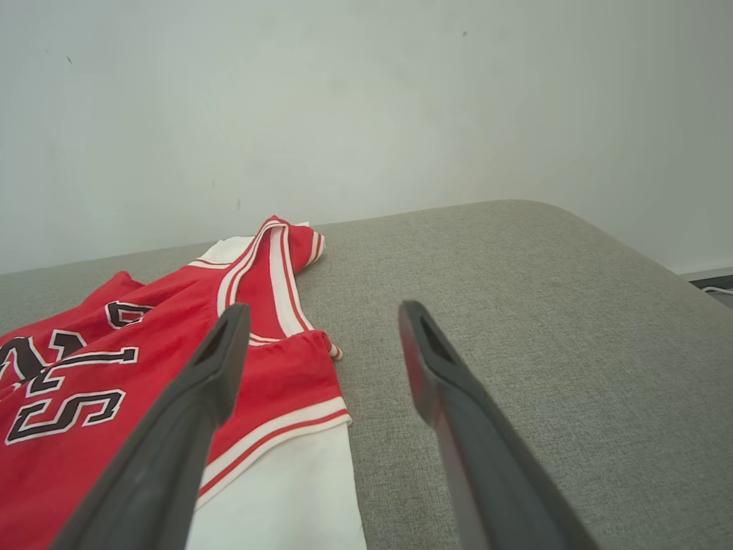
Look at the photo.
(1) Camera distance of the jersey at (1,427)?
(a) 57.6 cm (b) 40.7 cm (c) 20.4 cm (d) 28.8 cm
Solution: c
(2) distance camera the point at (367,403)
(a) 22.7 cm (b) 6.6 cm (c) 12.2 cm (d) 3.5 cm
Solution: a
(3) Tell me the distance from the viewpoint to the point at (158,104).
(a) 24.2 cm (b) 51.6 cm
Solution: b
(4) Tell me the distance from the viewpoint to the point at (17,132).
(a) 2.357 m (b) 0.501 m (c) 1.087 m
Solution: b
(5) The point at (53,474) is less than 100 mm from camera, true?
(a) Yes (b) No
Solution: b
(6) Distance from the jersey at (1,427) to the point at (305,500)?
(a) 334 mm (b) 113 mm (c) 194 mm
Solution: c
